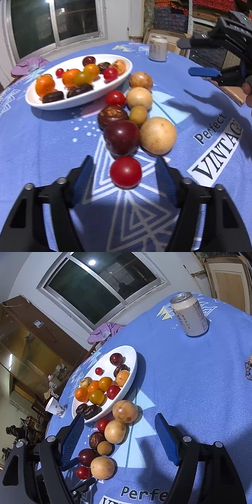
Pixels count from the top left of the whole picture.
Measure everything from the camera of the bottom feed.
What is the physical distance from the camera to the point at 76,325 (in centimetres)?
133.8

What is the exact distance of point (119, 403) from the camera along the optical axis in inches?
7.90

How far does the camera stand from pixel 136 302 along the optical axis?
114.4cm

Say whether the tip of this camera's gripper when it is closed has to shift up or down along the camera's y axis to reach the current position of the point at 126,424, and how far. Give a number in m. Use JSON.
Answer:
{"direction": "down", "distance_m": 0.044}

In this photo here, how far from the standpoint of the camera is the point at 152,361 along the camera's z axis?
0.28m

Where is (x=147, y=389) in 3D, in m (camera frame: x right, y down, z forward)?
(0.043, 0.022, 0.235)

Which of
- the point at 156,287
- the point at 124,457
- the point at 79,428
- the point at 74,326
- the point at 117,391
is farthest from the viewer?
the point at 74,326

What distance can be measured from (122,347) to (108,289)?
1216 mm

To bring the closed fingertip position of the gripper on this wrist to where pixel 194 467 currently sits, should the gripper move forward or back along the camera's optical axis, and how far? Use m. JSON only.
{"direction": "back", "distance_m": 0.082}

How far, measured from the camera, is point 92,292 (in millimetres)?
1158

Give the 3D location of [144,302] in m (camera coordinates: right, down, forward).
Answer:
(0.214, -0.833, 1.129)

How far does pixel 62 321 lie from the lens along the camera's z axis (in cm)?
127.0

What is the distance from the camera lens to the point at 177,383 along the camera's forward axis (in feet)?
0.63

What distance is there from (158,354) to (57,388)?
1.43 m

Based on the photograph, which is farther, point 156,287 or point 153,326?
point 156,287

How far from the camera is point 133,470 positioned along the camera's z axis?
0.14 meters

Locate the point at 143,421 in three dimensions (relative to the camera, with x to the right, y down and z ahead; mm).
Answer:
(31, 73, 192)

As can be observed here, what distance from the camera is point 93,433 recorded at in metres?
0.22

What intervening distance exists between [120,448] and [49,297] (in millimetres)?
1732

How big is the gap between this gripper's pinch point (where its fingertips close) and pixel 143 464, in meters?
0.09

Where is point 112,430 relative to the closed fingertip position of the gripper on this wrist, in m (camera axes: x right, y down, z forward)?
(-0.017, 0.045, 0.060)

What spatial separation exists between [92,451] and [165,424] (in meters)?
0.17

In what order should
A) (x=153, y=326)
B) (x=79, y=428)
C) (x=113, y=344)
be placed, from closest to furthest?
(x=79, y=428) < (x=153, y=326) < (x=113, y=344)

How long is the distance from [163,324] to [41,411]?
2.20 m

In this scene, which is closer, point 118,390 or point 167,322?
point 118,390

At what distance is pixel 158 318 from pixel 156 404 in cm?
34.7

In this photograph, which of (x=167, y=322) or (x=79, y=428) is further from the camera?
(x=167, y=322)
